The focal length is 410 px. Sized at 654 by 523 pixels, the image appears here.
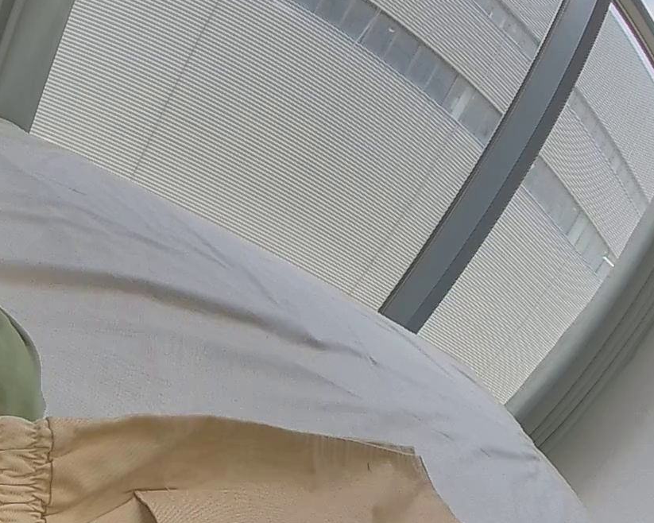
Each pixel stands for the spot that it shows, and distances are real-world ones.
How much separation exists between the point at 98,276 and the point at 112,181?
0.579m

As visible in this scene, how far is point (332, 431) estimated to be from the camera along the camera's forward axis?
432 millimetres

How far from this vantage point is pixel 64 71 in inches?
37.17

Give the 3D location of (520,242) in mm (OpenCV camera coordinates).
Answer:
(717, -83, 1579)

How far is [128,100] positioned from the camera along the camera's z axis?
3.420ft

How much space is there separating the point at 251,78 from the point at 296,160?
275 mm

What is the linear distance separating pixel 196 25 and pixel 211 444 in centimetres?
117.7

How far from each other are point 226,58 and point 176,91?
173 millimetres

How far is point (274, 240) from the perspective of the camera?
1342mm

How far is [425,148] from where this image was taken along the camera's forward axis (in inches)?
56.96

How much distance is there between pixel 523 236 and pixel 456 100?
0.530 meters

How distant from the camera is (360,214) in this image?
143.1 centimetres

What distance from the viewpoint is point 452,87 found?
141.1 cm

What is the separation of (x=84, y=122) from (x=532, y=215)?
1521 mm

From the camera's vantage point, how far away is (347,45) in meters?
1.243

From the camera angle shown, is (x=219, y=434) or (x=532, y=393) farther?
(x=532, y=393)

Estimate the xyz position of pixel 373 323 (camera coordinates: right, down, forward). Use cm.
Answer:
(12.9, 16.6, 116.0)

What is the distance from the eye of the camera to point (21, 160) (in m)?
0.623

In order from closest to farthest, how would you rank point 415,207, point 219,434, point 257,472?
point 219,434
point 257,472
point 415,207

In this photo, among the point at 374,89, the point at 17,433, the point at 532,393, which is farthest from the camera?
the point at 532,393

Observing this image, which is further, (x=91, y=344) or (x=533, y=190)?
(x=533, y=190)

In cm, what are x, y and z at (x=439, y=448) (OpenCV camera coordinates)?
(18.4, 27.1, 60.9)

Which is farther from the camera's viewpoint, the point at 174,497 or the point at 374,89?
the point at 374,89
